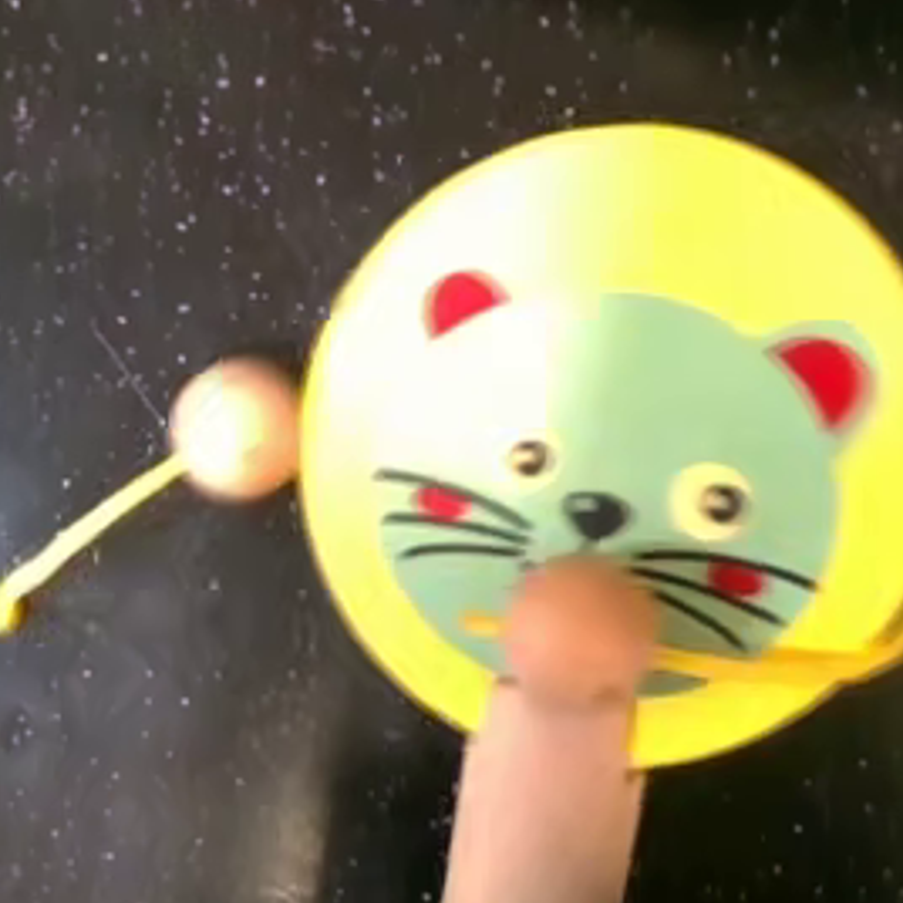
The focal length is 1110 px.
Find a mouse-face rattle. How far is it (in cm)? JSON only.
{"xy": [628, 382], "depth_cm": 8.0}
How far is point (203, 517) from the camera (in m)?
0.10
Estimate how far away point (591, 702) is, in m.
0.08
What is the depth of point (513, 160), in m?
0.08
